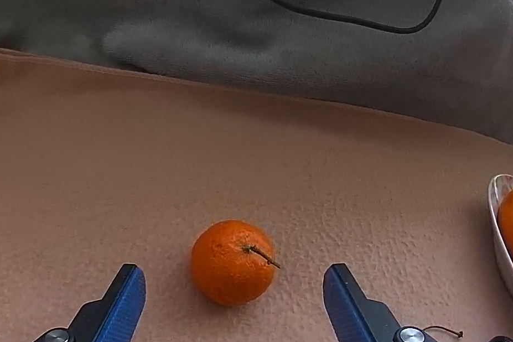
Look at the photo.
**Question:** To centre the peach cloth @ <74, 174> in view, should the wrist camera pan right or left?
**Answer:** Left

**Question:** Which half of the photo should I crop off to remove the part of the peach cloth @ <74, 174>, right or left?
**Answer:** Left

